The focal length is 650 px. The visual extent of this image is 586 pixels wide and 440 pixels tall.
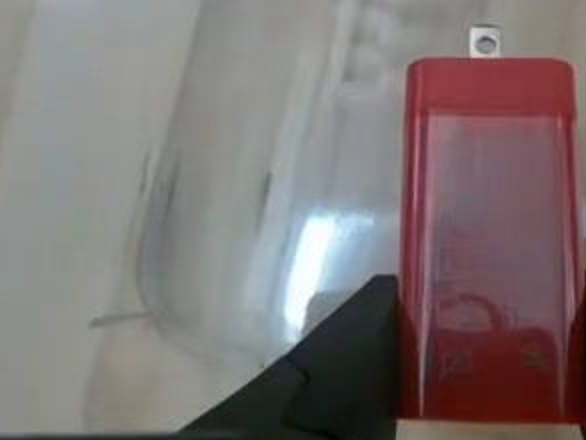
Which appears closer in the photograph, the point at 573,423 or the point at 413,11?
the point at 573,423

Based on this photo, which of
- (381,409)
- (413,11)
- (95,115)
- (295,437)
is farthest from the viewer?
(95,115)

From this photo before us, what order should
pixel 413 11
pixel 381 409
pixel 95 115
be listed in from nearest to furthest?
pixel 381 409 → pixel 413 11 → pixel 95 115

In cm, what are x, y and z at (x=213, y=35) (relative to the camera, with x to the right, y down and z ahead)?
(-2.2, -5.3, 19.3)

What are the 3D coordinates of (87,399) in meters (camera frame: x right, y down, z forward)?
(-0.055, 0.049, 0.194)

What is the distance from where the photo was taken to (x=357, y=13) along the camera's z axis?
0.594ft

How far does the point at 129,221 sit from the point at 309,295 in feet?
0.18

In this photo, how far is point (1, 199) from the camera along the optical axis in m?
0.21

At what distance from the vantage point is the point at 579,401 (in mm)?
86

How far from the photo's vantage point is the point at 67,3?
20.7 centimetres

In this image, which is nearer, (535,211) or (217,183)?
(535,211)

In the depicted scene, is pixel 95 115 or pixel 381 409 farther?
pixel 95 115

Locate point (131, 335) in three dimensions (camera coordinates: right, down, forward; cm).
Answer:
(-4.3, 3.1, 19.2)

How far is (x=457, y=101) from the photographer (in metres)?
0.10

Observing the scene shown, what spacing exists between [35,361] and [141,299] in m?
0.04

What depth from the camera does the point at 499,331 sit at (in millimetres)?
91

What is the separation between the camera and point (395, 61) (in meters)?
0.18

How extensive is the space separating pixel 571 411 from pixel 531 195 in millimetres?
32

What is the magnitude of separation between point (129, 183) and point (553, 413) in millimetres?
142

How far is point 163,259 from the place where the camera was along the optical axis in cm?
19.1

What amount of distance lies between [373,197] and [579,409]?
0.319 ft

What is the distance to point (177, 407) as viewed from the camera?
18.7cm
